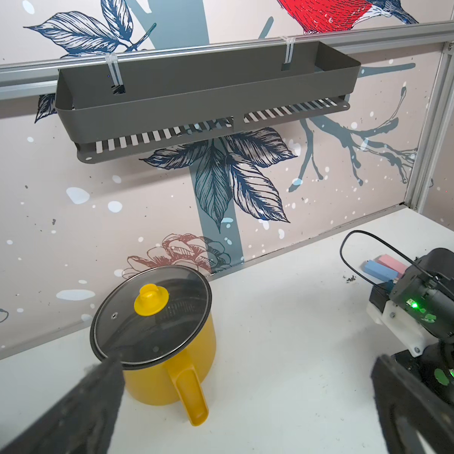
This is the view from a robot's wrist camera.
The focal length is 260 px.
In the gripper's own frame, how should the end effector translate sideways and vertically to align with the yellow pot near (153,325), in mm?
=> Left: 126 mm / down: 186 mm.
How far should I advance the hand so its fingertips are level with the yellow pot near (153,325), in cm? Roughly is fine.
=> 19 cm.
